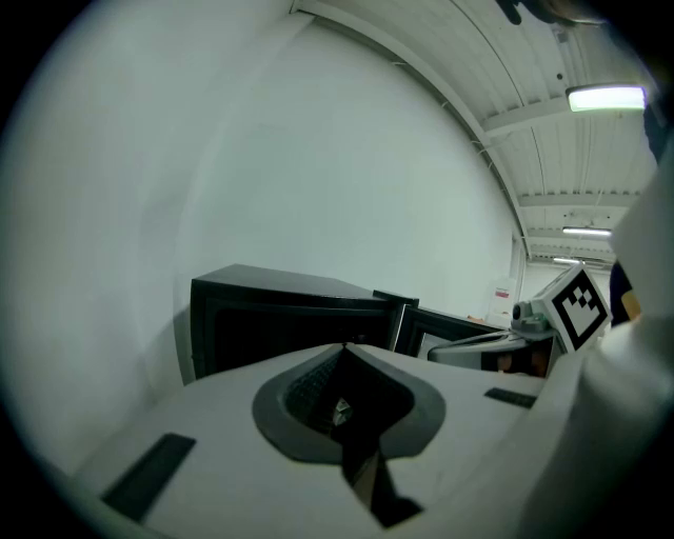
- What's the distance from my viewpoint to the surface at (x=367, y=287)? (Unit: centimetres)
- Close to 70 centimetres.
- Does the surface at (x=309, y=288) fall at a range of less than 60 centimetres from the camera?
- Yep
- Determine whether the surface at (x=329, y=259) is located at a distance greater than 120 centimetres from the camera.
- Nope
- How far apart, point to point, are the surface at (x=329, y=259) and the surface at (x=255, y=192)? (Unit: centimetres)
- I get 36 centimetres.
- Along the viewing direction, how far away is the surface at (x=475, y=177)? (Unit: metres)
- Estimated at 1.19 metres.
